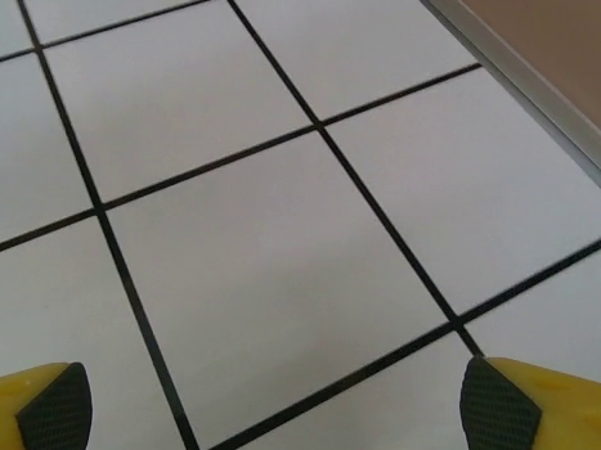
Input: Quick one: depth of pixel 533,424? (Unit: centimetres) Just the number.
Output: 7.3
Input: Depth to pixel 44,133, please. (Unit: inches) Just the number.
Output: 8.3
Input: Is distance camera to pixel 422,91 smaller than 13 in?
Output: yep
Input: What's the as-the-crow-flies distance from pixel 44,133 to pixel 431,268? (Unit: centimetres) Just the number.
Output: 17.1
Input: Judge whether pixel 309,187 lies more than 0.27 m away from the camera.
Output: nope
